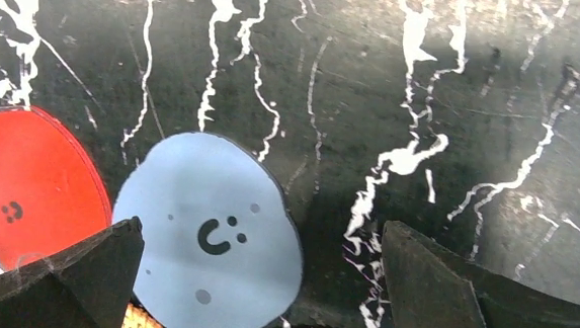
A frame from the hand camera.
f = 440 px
The 3D distance between point (423, 31) and point (578, 224) comes to 7.7 cm.
The distance between the lens and point (10, 146) is 19.3 cm.
The distance separating point (229, 247) and point (10, 146) is roughly 11.1 cm.
Of point (229, 247) and point (578, 224), the shallower in depth is point (578, 224).
Of point (203, 145) and point (423, 31), nearest the camera position is point (423, 31).
The picture puts point (49, 222) at a depth of 19.6 cm.
The depth of point (472, 210) is 14.5 cm.
